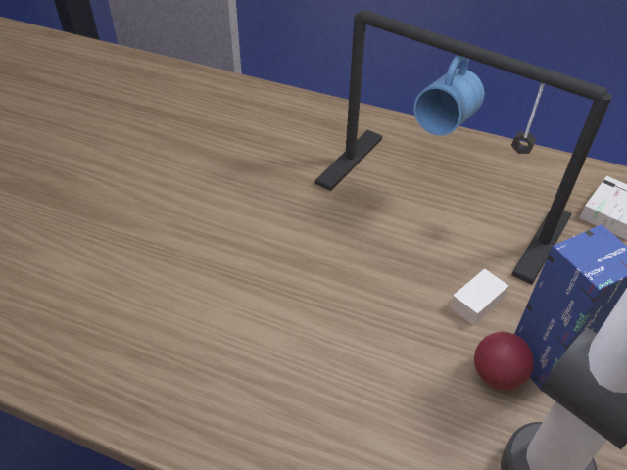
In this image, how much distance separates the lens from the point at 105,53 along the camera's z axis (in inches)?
48.95

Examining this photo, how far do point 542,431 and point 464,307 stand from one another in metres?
0.218

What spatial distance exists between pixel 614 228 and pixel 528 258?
15.4cm

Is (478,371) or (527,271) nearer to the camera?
(478,371)

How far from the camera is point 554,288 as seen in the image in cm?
65.0

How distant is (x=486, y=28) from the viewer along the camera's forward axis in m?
3.122

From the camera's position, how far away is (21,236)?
0.895 meters

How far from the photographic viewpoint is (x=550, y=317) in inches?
26.53

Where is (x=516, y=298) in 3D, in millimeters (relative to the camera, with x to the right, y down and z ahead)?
(272, 85, 830)

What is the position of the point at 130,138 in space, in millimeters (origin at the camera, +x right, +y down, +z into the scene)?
(-311, -164, 1055)

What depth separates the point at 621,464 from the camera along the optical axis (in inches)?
26.56

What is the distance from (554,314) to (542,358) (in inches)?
2.89

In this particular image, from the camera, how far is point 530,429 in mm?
664

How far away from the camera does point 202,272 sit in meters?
0.853

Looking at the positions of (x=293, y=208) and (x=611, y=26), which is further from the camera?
(x=611, y=26)

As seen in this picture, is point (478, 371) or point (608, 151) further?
point (608, 151)

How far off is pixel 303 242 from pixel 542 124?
198.8 cm

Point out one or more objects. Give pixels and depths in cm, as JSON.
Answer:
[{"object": "nut", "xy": [519, 146], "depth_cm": 82.6}, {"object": "box", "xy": [572, 296], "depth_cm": 63.0}]
